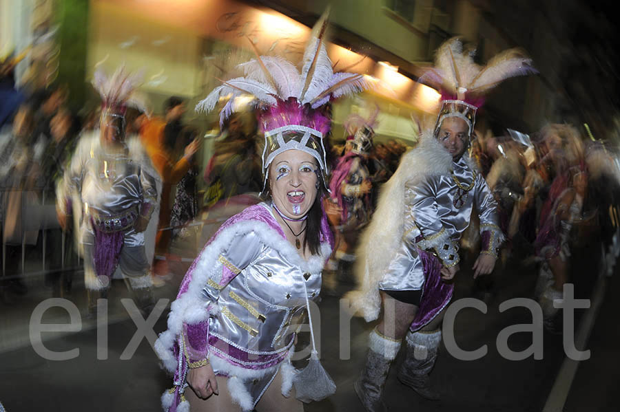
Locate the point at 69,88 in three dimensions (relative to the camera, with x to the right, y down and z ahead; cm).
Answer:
(-430, -210, 1025)

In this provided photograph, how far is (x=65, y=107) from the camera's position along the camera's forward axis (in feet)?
31.2

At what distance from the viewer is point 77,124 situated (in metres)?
8.52

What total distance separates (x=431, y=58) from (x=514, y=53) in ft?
54.0

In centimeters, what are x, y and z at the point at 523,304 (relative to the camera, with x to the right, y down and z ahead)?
(315, 145, 847)

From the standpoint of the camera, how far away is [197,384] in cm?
238

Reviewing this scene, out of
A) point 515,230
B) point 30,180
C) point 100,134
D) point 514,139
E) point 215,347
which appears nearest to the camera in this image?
point 215,347

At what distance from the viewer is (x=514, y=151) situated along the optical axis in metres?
11.2

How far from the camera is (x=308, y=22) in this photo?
13.4 m

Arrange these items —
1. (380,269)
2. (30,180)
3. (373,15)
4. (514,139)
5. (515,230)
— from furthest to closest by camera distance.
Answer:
(373,15) > (514,139) > (515,230) > (30,180) > (380,269)

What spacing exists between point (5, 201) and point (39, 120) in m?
1.26

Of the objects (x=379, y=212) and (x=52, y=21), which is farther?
(x=52, y=21)

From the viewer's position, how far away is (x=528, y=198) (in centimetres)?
1034

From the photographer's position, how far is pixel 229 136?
8.30 m

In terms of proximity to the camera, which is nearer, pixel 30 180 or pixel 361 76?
pixel 361 76

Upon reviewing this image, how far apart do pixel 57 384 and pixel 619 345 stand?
623 cm

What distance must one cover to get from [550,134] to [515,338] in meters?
3.63

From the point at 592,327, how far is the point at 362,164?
4.50 m

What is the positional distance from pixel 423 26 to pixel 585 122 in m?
18.1

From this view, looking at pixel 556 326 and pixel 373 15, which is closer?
pixel 556 326

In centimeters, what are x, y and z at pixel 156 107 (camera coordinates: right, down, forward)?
(-290, -187, 1088)

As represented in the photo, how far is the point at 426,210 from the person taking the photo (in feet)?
13.8

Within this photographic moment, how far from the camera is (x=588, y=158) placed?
1207 cm
